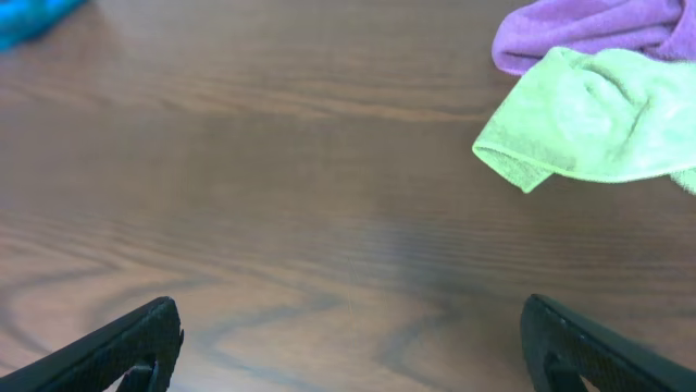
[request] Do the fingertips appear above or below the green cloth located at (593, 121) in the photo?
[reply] Below
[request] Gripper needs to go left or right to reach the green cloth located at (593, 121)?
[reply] Right
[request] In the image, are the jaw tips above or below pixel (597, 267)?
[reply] Below
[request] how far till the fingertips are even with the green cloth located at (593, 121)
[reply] Approximately 9.1 inches
